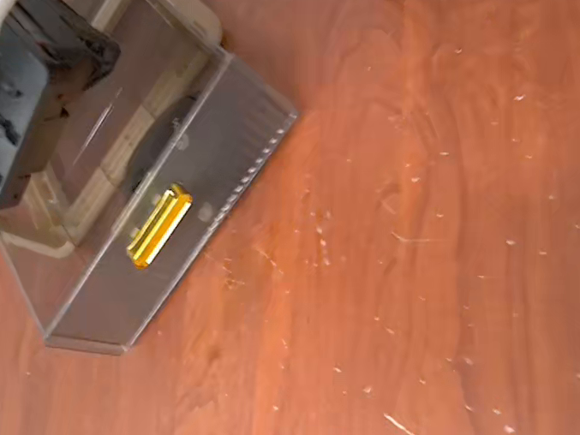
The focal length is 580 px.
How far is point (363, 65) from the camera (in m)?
0.316
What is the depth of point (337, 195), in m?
0.309
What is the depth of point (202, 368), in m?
0.343
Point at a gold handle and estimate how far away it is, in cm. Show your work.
Position in the image: (170, 208)
Endpoints: (133, 263), (183, 188)
Apparent size = √((183 − 133)² + (263 − 188)²) = 90 px
Physical size ≈ 5.0 cm
Depth = focal length × physical size / apparent size = 580 × 5.0 / 90 = 32.2 cm
